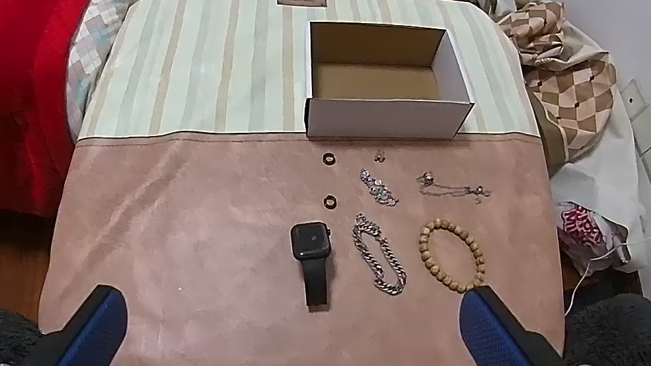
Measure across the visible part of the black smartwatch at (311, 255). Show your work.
True span ≈ 7.9 cm
Edges: (309, 223), (316, 307)
Apparent span = √((316 − 309)² + (307 − 223)²) = 84 px
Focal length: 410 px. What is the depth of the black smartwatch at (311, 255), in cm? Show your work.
Distance = focal length × true span / apparent span = 410 × 7.9 / 84 = 38.6 cm
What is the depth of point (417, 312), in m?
0.369
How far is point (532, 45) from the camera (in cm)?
80.6
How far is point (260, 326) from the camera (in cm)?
36.4
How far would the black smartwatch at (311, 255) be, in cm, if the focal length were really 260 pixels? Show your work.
Distance = focal length × true span / apparent span = 260 × 7.9 / 84 = 24.5 cm
